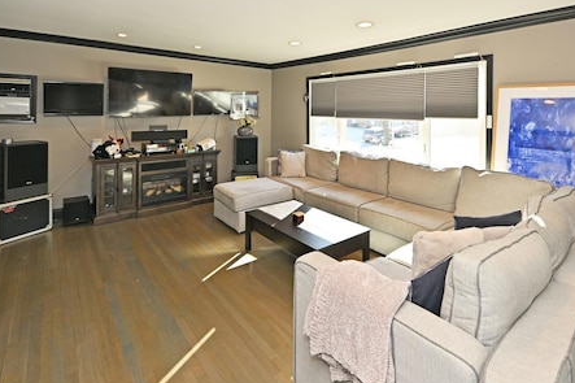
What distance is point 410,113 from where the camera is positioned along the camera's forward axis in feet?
15.2

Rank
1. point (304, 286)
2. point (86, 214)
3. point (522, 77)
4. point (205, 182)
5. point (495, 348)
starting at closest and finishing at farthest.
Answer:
point (495, 348), point (304, 286), point (522, 77), point (86, 214), point (205, 182)

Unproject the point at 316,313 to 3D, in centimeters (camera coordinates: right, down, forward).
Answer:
(12, 52, 160)

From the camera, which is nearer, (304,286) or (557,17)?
(304,286)

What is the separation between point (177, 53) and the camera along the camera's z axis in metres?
5.59

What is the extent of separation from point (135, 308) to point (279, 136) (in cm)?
464

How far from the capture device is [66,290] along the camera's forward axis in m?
2.99

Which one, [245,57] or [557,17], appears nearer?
[557,17]

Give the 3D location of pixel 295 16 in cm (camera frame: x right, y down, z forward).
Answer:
(6, -159, 348)

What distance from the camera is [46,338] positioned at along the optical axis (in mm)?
2328

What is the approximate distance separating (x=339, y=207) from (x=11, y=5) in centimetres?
362

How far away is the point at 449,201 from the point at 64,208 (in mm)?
4490

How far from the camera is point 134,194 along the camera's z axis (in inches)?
201

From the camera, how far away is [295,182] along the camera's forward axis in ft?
16.8

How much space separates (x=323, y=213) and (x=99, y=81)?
3545mm

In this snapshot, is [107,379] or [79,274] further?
[79,274]

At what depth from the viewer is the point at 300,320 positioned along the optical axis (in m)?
1.82

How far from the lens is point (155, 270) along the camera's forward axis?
11.2 ft

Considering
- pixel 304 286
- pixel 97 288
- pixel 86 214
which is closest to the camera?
pixel 304 286

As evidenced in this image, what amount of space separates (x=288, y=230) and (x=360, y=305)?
1.96m

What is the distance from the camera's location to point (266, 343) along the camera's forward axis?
2343 millimetres

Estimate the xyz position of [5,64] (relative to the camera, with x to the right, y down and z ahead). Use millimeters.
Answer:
(-3270, -1471, 4311)

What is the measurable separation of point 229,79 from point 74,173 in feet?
9.41
